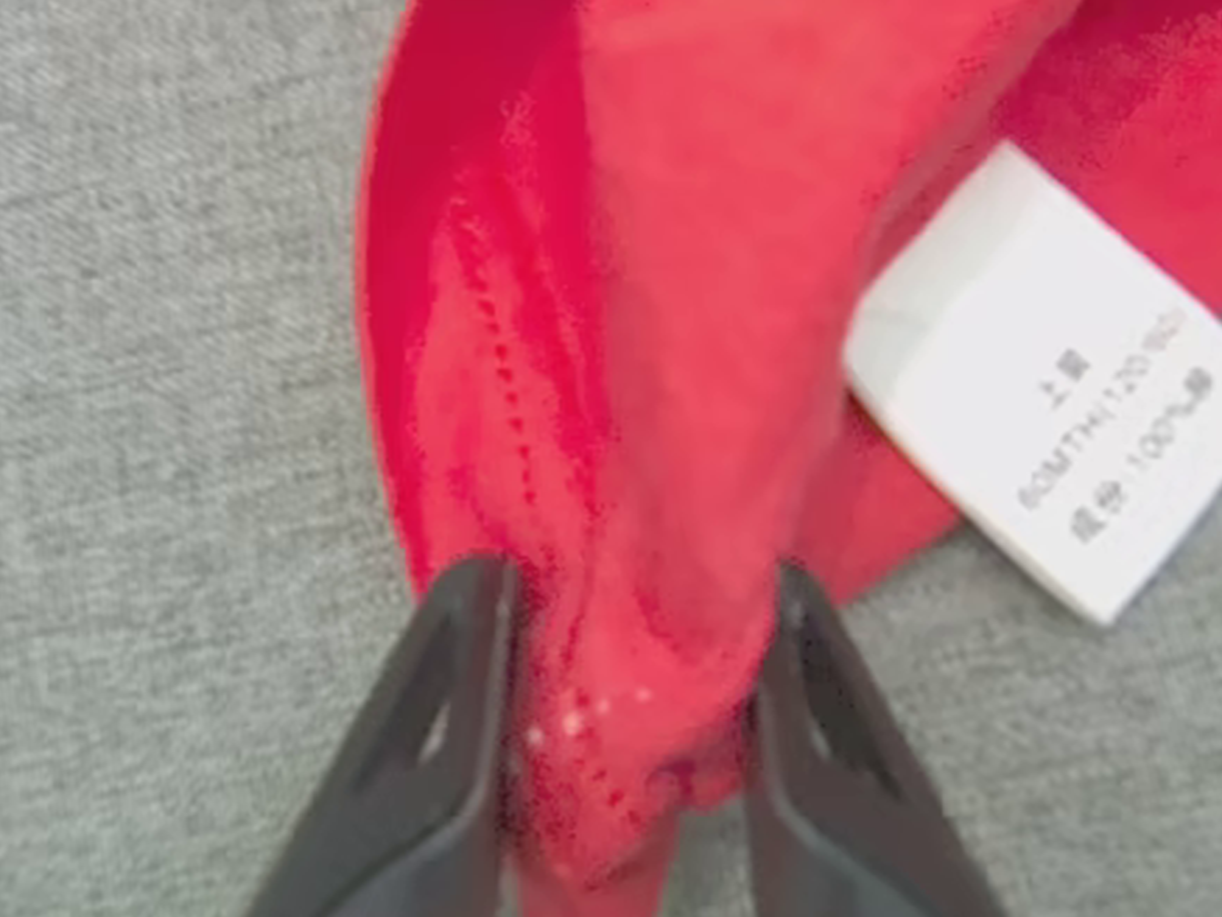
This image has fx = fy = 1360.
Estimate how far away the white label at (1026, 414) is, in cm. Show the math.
Real size ~ 2.6 cm
Edges: (952, 502), (1153, 266)
Size in the image = sqrt((1153 - 952)**2 + (502 - 266)**2) = 310 px
Distance = focal length * real size / size in the image = 1360 * 2.6 / 310 = 11.4 cm
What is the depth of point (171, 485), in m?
0.122
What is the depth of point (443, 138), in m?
0.114
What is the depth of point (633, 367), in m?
0.097
